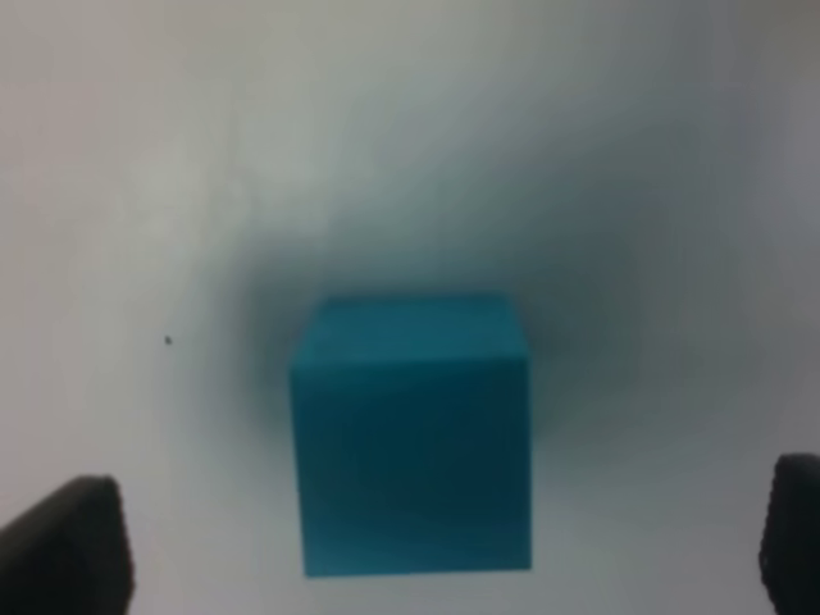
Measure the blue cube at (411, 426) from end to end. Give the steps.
True span ≈ 5.3 cm
Opposite edges: (406, 292), (417, 572)
Span in pixels = √((417 − 406)² + (572 − 292)²) = 280 px
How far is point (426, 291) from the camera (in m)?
0.154
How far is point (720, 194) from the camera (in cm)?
14.8
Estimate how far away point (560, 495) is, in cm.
16.5
